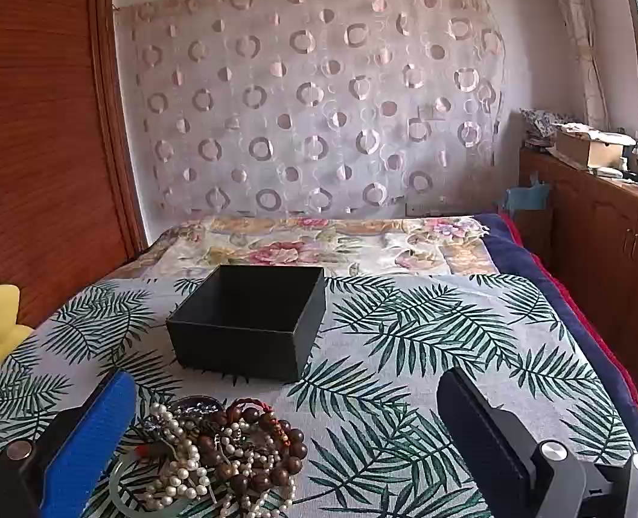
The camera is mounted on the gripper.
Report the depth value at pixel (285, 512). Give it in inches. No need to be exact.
That's 8 inches.

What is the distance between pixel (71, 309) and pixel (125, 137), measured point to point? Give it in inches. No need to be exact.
The distance is about 80 inches.

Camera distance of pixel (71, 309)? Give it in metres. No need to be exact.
0.46 metres or so.

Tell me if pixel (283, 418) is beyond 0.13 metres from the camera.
yes

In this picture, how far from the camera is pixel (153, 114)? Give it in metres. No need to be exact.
The depth is 2.08 metres.

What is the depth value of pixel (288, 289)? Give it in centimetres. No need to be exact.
Close to 41 centimetres.

